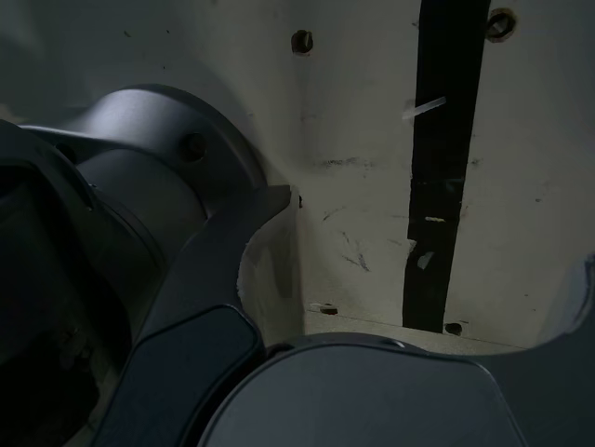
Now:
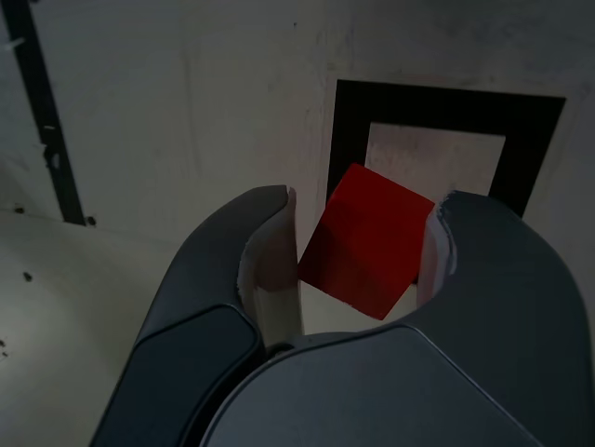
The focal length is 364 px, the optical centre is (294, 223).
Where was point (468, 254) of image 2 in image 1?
on the gripper
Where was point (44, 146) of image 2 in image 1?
[411, 243]
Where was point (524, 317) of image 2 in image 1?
on the gripper
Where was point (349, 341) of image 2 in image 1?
on the gripper
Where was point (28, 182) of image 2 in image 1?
[360, 283]
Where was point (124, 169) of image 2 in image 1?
[559, 274]
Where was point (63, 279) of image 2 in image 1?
hidden
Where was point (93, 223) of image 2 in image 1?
[456, 331]
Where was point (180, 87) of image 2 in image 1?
out of view
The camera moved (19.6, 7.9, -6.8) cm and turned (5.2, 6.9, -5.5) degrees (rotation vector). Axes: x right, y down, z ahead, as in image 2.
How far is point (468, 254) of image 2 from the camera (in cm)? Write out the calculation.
Same point in image 1: it moves with the camera, so can't triangulate
Estimated depth ≈ 7.5 cm
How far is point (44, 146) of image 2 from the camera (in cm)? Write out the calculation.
Same point in image 1: (411, 243)
Lens distortion: small
With the camera's turn undone = (411, 243) rotated by (-5.2, -6.9, 5.5) degrees = (361, 284)
Disparity in x = 361 - 44 = 317 px
Pixels from centre = 361 - 294 = 67 px
Depth = (focal length × move right - pixels from centre × move ahead) / disparity = (364 × 19.6 - 67 × (-6.8)) / 317 = (7134.4 - (-455.6)) / 317 = 7590 / 317 = 23.9 cm
